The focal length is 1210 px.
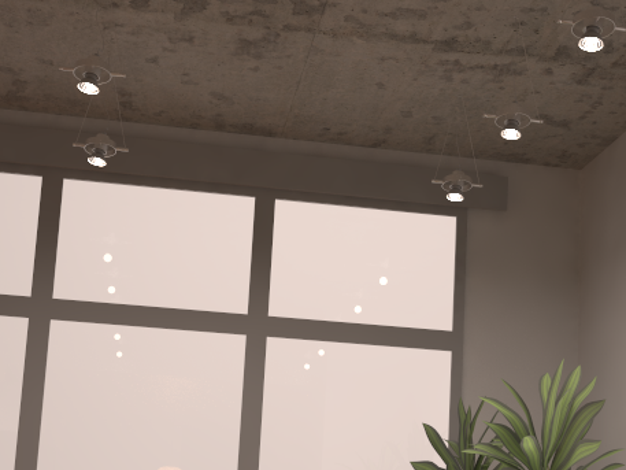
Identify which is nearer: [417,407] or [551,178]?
[417,407]

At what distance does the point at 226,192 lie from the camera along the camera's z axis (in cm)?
597

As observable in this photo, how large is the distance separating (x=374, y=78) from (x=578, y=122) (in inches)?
40.8

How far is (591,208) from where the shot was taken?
6070 mm

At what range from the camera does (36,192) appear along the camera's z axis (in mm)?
5851

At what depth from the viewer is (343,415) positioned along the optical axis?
19.0ft

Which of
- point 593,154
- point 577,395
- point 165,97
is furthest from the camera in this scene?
point 593,154

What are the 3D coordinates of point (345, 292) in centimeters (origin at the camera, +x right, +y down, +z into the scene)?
(16, 28, 594)

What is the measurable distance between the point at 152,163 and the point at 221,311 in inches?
31.0

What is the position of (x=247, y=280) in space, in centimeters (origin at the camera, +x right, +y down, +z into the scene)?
(-32, 22, 589)

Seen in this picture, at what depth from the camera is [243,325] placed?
5818 mm

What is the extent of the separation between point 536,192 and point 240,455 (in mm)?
2028

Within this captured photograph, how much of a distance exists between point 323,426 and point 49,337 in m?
1.36

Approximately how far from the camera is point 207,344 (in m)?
5.78

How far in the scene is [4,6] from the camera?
484cm

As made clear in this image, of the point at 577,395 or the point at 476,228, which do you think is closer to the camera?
the point at 577,395

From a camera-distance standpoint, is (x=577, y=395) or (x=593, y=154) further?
(x=593, y=154)

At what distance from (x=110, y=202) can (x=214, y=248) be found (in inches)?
21.4

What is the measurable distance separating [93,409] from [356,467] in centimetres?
127

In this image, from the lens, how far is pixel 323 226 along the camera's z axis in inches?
237

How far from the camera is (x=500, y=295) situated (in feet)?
19.9

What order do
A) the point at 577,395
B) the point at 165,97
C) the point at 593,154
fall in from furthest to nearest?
the point at 593,154
the point at 165,97
the point at 577,395

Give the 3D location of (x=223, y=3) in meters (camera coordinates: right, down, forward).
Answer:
(-0.33, -0.87, 4.69)
